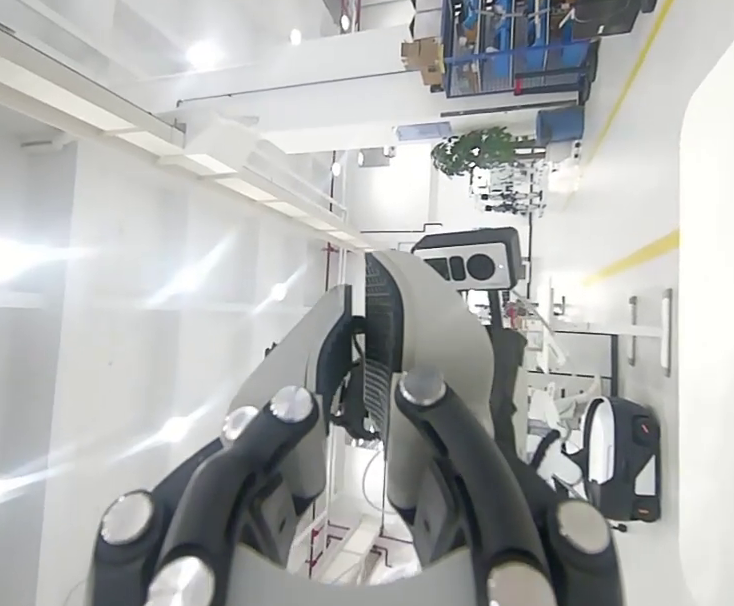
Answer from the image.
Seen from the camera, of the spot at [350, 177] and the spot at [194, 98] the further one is the spot at [350, 177].
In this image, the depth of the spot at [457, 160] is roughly 19.3ft.
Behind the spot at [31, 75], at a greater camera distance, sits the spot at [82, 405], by 3.4ft.
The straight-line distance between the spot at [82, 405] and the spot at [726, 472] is 16.6ft.
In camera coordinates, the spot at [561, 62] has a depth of 14.4ft.
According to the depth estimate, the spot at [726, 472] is 1.5ft from the camera.
